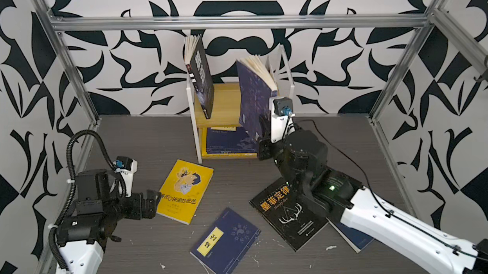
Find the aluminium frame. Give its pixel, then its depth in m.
(62, 24), 0.951 m
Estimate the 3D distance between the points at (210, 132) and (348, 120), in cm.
60.7
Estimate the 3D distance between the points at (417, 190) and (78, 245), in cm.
106.3
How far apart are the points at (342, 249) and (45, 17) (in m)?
1.158
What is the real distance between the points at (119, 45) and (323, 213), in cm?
87.7
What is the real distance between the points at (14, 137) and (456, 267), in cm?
100.5
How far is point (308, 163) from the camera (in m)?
0.515
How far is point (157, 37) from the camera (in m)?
1.020
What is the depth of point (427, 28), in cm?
96.4
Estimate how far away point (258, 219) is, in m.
0.948
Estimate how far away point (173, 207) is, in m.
0.959
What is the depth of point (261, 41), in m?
1.041
